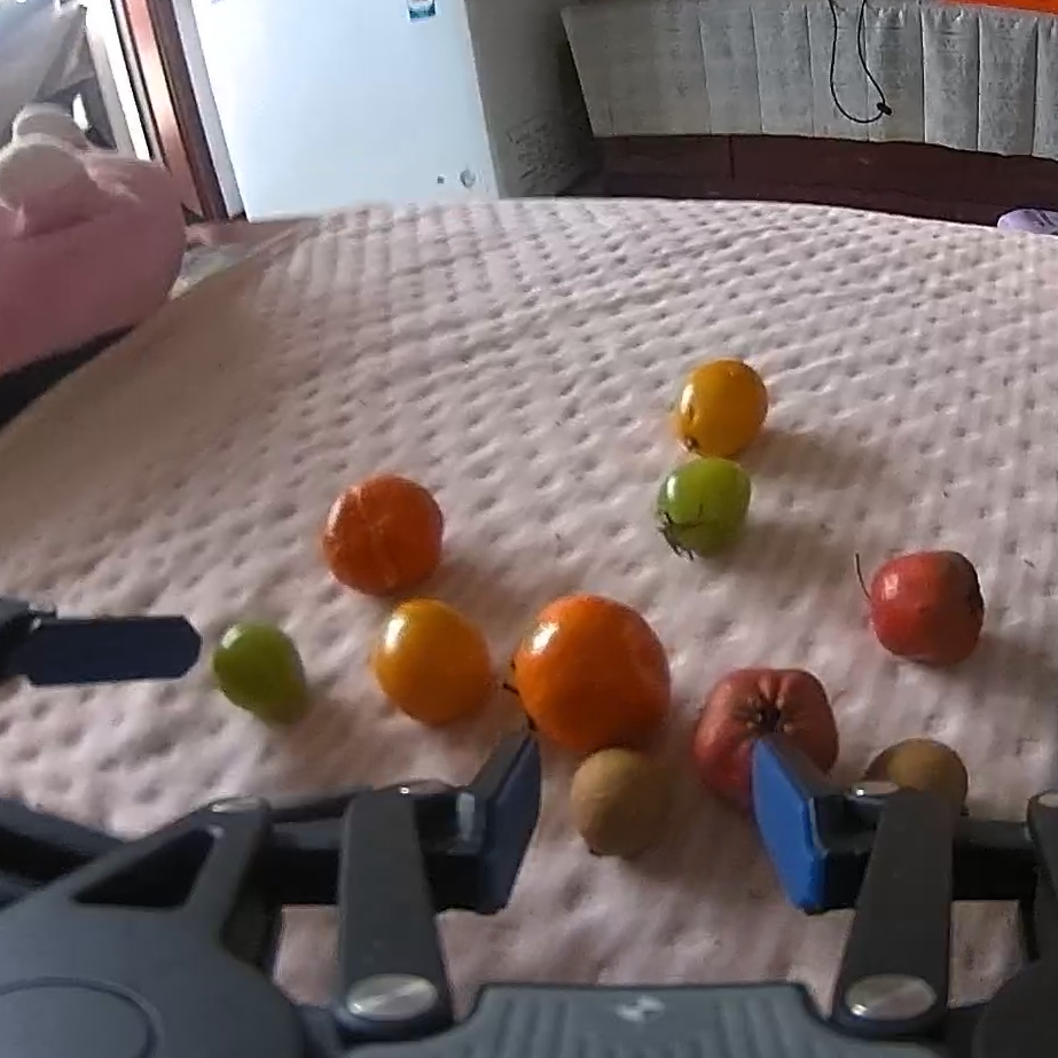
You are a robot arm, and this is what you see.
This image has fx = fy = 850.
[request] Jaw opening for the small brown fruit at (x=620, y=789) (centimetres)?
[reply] Somewhere near 2.2cm.
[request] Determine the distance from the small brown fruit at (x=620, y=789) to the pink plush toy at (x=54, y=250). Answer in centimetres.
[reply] ~47.2cm
